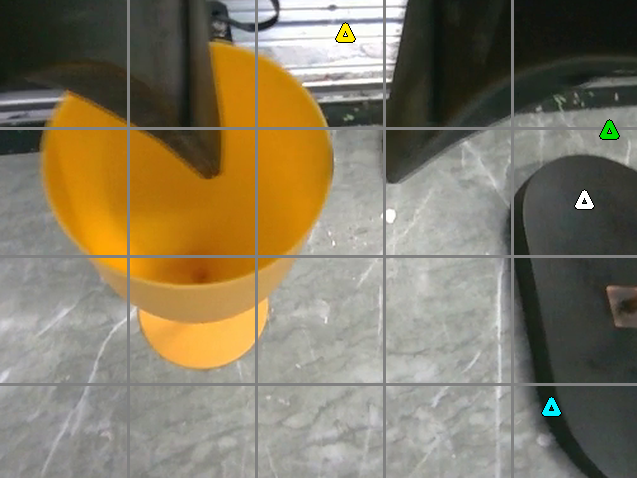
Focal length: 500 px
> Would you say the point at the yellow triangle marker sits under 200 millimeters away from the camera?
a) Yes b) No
b
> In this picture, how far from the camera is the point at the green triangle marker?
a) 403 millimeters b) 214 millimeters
a
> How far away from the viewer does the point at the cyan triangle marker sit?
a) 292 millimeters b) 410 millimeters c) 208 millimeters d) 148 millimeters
a
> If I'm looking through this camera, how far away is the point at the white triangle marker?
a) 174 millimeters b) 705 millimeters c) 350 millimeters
c
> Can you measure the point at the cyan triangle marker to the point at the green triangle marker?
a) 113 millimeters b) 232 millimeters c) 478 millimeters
b
